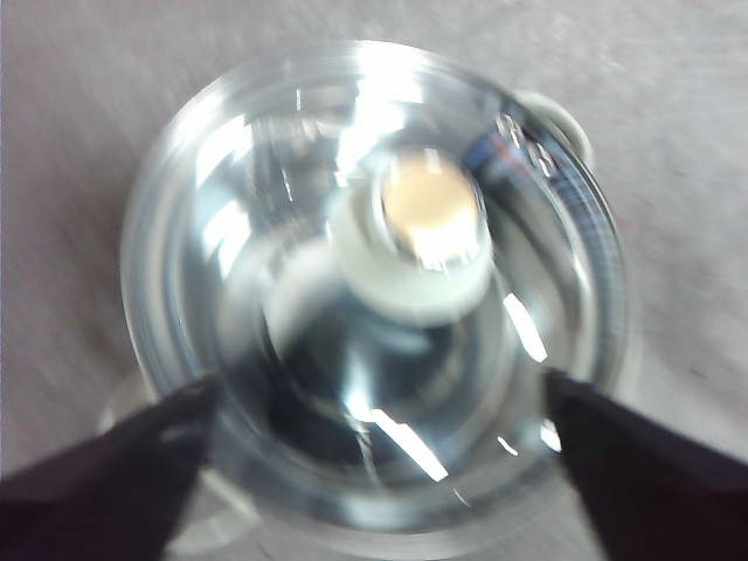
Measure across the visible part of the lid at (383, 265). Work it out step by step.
Real span ≈ 23.5 cm
Edge pixels: (246, 489), (493, 87)
Span in the image = √((493 - 246)² + (489 - 87)²) = 472 px
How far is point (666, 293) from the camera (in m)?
0.445
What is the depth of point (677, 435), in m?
0.094
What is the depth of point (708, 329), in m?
0.441
